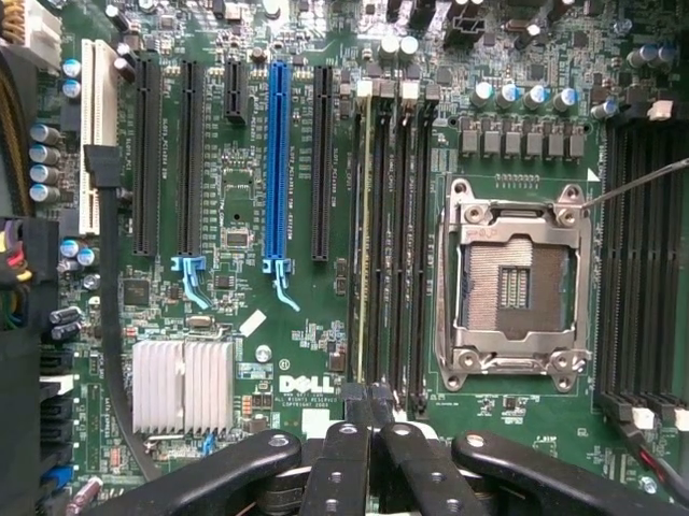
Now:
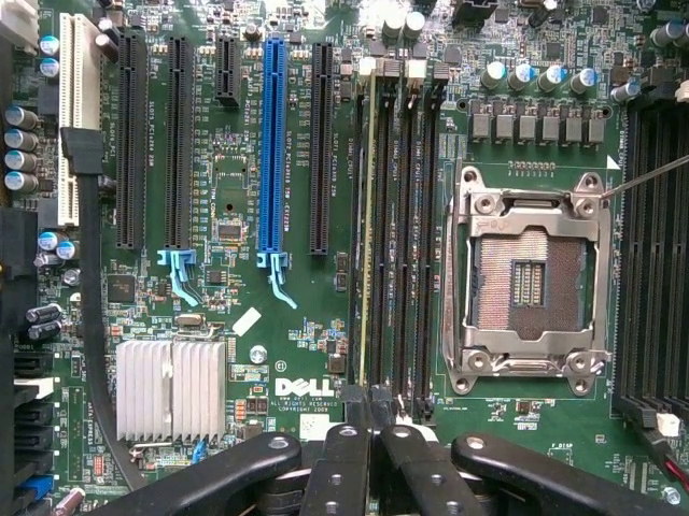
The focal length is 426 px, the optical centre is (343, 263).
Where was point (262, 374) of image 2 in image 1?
[266, 372]
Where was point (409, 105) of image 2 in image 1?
[403, 123]
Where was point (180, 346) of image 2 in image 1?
[191, 346]
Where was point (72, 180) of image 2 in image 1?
[93, 192]
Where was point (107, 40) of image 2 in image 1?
[125, 63]
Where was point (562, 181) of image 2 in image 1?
[546, 192]
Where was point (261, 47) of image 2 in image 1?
[266, 69]
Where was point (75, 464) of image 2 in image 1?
[93, 456]
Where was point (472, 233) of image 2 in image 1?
[461, 241]
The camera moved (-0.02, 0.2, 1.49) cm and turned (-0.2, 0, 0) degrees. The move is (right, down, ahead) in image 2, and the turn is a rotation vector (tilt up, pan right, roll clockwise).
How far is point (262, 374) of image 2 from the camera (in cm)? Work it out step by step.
In image 1: (266, 372)
Lens distortion: small
Without the rotation = (266, 372) rotated by (0.2, 0, 0) degrees = (266, 370)
Disparity in x = 266 - 262 = 4 px, too small to triangulate
Depth by eye ≈ 19.3 cm
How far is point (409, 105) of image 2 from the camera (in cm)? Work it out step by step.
In image 1: (403, 123)
Lens distortion: small
Without the rotation = (403, 123) rotated by (0.2, 0, 0) degrees = (403, 121)
Disparity in y = 121 - 105 = 16 px
Pixels from centre = 121 - 263 = -142 px
Depth = (focal length * move down - pixels from centre * move ahead) / disparity = (426 * 0.2 - (-142) * 1.49) / 16 = (85.2 - (-211.58)) / 16 = 296.78 / 16 = 18.5 cm
